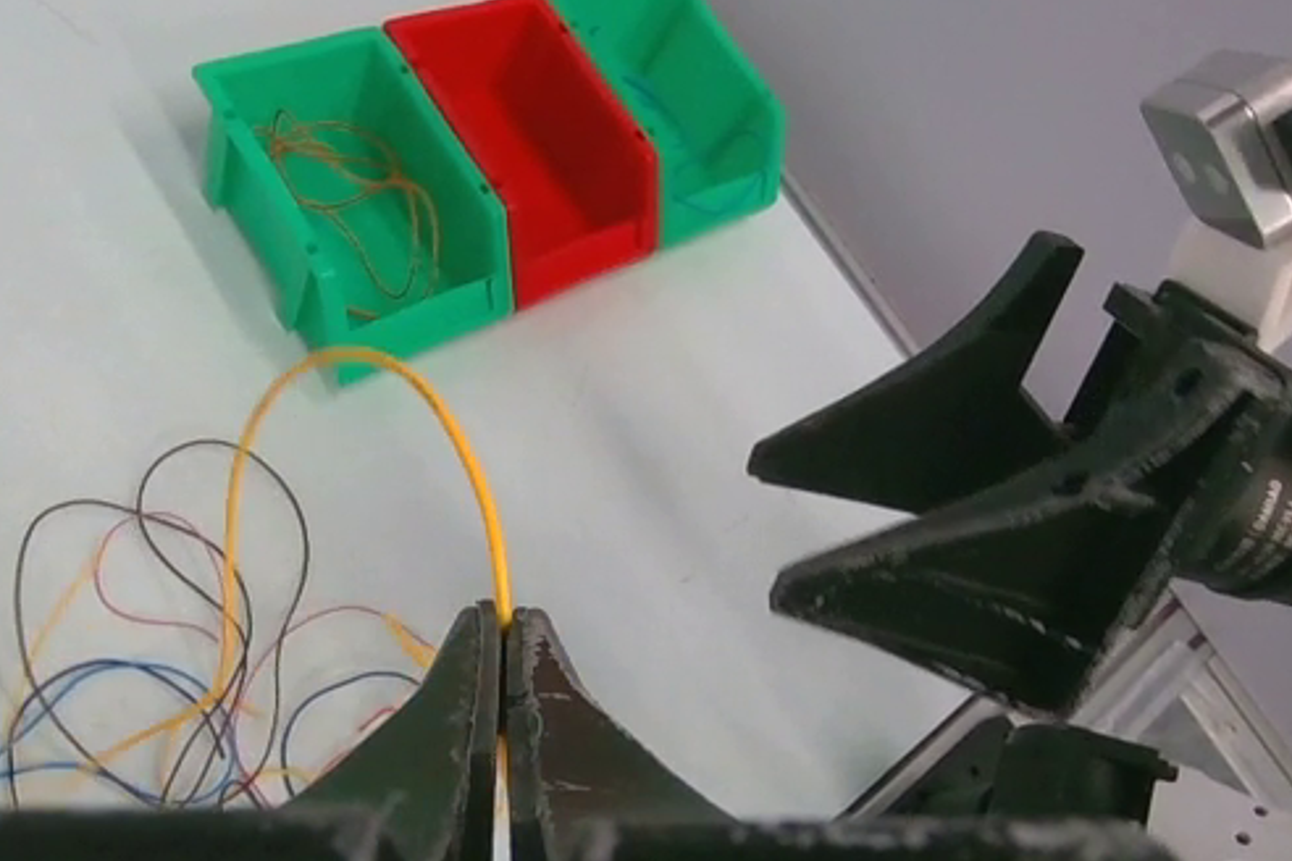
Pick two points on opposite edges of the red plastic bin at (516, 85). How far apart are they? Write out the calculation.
Actual span ≈ 18.1 cm
Edges: (479, 4), (603, 268)
Span in pixels = sqrt((603 - 479)^2 + (268 - 4)^2) = 292 px
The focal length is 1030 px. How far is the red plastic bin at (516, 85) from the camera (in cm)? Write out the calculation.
Depth = focal length * actual span / span in pixels = 1030 * 18.1 / 292 = 63.8 cm
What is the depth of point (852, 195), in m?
0.82
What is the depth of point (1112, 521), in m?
0.25
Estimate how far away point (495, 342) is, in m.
0.64
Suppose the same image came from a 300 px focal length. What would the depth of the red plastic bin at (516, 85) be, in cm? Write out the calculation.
Depth = focal length * actual span / span in pixels = 300 * 18.1 / 292 = 18.6 cm
